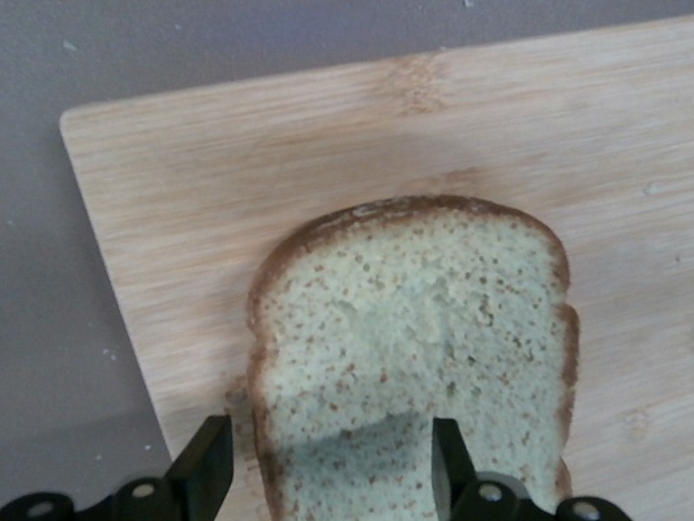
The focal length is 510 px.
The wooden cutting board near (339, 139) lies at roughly 15.0 cm from the camera.
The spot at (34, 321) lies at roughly 16.3 cm from the camera.
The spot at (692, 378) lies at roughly 20.4 cm from the camera.
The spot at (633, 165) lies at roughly 17.0 cm from the camera.
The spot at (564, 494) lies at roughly 18.4 cm from the camera.
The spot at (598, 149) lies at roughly 16.6 cm from the camera.
